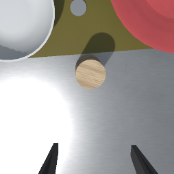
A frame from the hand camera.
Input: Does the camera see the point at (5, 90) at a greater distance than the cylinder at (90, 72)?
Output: Yep.
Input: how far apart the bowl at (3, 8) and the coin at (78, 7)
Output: 11.6 cm.
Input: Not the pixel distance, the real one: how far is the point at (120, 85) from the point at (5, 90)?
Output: 19.7 cm.
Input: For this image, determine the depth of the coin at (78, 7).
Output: 30.8 cm.
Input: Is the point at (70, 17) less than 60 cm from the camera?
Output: Yep.
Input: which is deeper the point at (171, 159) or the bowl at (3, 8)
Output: The point at (171, 159).
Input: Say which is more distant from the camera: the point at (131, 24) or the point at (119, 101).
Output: The point at (119, 101).
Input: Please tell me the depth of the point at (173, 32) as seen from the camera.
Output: 32.0 cm.
